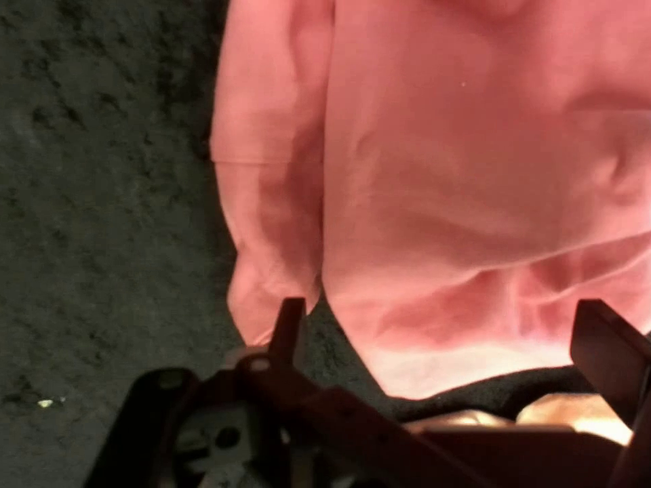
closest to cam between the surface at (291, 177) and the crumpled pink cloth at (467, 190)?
The crumpled pink cloth at (467, 190).
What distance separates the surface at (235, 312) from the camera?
~19.9 cm.
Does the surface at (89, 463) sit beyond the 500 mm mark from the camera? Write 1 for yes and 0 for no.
0
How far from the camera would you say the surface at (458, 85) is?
~16.4 cm.
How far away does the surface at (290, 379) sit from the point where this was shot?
~10.9 cm.
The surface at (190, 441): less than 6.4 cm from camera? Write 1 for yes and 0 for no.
0
